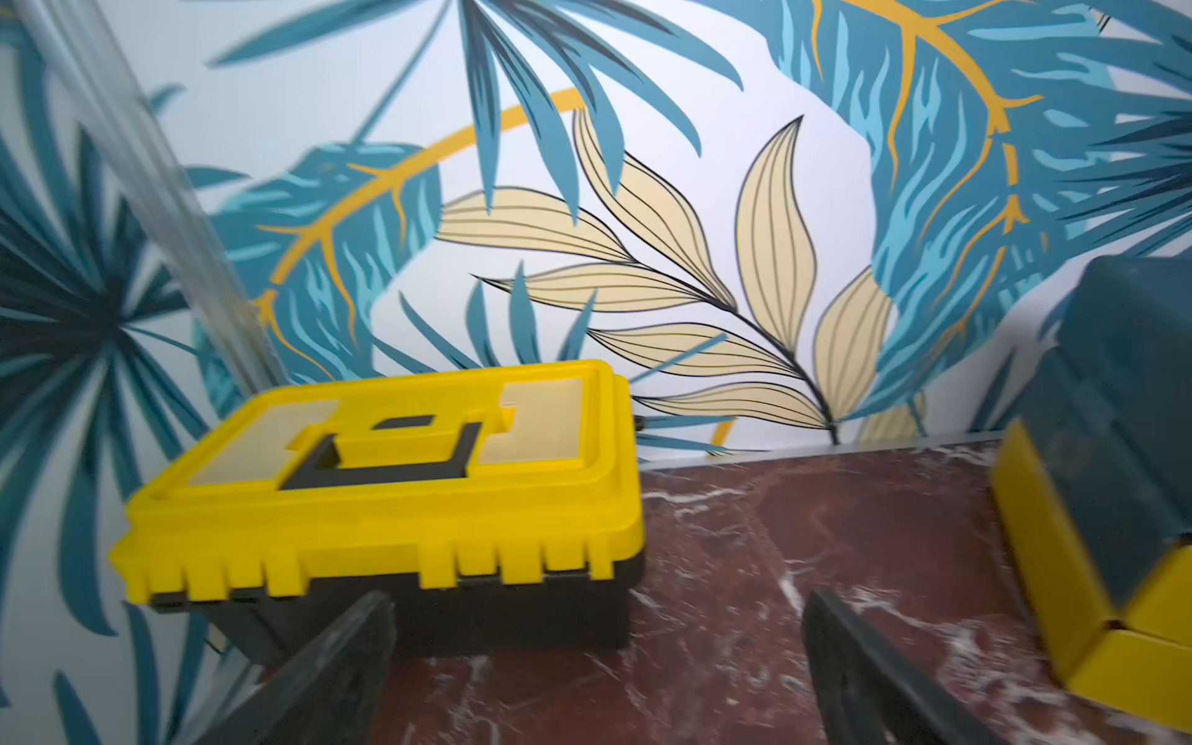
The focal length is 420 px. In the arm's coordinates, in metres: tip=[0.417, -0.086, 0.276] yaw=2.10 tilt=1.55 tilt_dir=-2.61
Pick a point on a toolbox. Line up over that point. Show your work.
Toolbox: at (387, 502)
Spot straight below the gripper: below the picture
Offset right in the picture ≈ -0.134 m
Offset up in the picture ≈ 0.132 m
Picture right, in the arm's axes = (cos(yaw), sin(yaw)) = (cos(2.10), sin(2.10)) = (-0.505, 0.863)
Picture up, in the arm's axes = (-sin(yaw), cos(yaw)) = (-0.863, -0.505)
Move = offset right × picture right + offset up × picture up = -0.134 × (-0.505, 0.863) + 0.132 × (-0.863, -0.505) = (-0.046, -0.182) m
New position = tip + move = (0.417, -0.086) + (-0.046, -0.182) = (0.371, -0.268) m
Distance to move = √((-0.046)² + (-0.182)²) = 0.188 m
Lined up before moving (within 0.02 m)? 0.188 ≥ 0.02, so no
